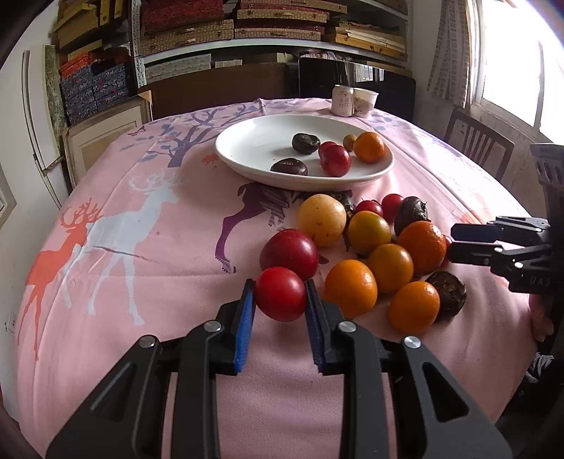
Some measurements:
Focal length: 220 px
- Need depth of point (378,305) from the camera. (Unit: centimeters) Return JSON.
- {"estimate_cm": 14.2}
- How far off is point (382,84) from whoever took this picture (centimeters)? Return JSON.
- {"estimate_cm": 111.3}
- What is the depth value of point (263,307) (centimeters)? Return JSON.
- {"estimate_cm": 10.9}
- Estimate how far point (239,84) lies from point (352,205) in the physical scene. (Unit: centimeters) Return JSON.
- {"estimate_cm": 119.5}
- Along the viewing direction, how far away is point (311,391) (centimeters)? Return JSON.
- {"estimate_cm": 10.1}
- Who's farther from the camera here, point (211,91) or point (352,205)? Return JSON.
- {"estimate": "point (211,91)"}
